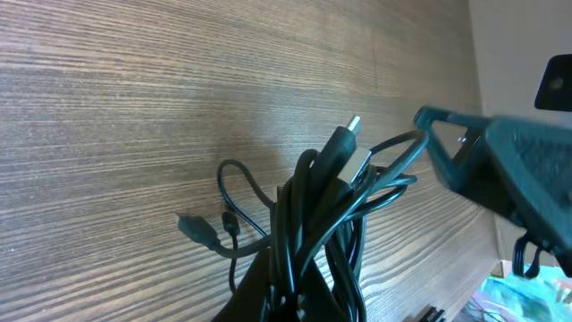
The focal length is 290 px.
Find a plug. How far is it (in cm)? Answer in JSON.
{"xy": [193, 226], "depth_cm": 22.1}
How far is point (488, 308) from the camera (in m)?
2.013
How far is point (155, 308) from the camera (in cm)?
20.3
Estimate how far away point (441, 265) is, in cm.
50.4
